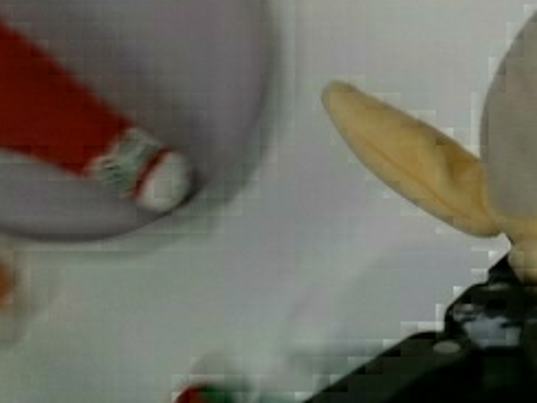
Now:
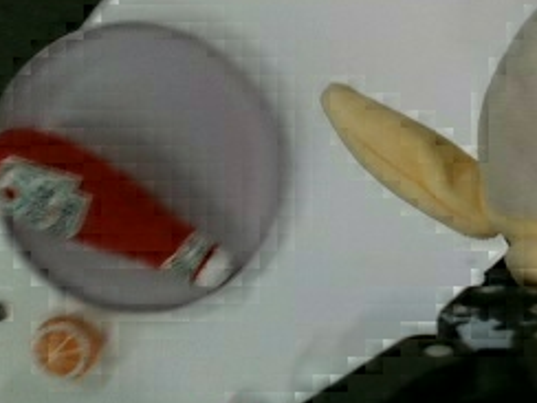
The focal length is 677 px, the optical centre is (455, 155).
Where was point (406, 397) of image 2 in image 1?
on the gripper
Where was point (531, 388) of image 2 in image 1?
on the gripper
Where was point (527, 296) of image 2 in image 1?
on the gripper
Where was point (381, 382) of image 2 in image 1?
on the gripper
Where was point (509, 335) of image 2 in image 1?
on the gripper
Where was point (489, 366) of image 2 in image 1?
on the gripper
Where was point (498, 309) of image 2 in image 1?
on the gripper
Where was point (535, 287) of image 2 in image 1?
on the gripper
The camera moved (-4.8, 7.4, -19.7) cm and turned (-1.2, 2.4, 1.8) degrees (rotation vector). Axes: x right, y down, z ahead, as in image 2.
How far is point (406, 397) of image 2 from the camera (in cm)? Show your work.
Same point in image 1: it moves with the camera, so can't triangulate
Depth ≈ 9.3 cm
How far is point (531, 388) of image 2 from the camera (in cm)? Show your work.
Same point in image 1: it moves with the camera, so can't triangulate
Depth ≈ 9.2 cm
